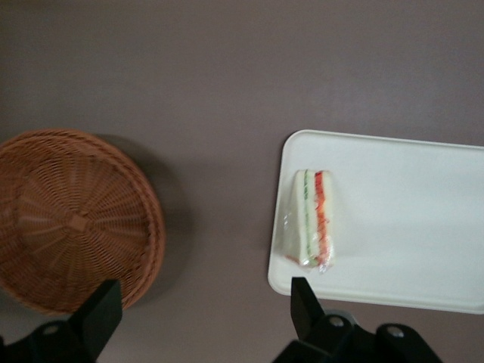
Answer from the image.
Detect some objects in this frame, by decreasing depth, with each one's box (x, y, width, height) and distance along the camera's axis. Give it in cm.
white tray: [268, 130, 216, 184]; 45.9 cm
brown wicker basket: [0, 129, 166, 185]; 45.6 cm
wrapped sandwich: [283, 169, 51, 103]; 37.5 cm

